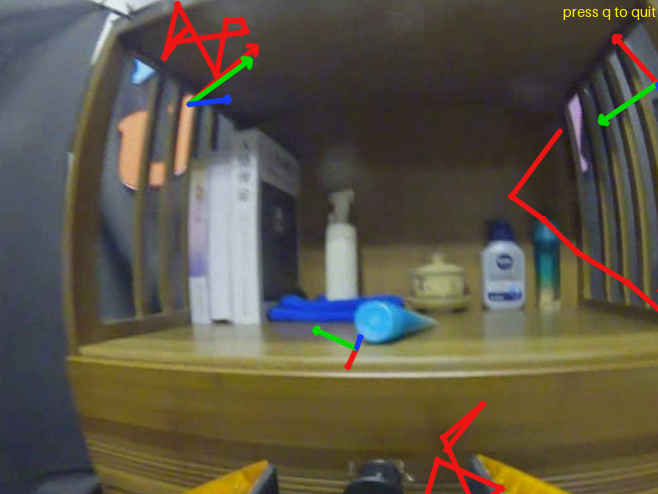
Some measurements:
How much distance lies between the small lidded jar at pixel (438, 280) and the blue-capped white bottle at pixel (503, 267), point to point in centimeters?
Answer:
9.5 centimetres
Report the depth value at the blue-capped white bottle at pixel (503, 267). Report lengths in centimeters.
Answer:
50.3 centimetres
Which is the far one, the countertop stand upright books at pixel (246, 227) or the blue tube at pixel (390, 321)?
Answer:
the countertop stand upright books
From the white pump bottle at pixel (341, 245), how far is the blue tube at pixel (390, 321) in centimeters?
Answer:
28.2 centimetres
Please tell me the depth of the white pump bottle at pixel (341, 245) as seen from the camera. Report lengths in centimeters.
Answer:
55.7 centimetres
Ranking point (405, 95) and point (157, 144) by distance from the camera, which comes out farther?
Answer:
point (405, 95)
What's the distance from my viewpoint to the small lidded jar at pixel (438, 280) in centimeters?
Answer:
49.8 centimetres
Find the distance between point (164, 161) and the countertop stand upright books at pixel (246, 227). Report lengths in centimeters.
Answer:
14.8 centimetres
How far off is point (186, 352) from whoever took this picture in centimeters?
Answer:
28.0 centimetres
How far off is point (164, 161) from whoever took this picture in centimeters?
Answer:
46.8 centimetres
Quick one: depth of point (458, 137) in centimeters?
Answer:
57.2 centimetres
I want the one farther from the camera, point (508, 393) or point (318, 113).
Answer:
point (318, 113)
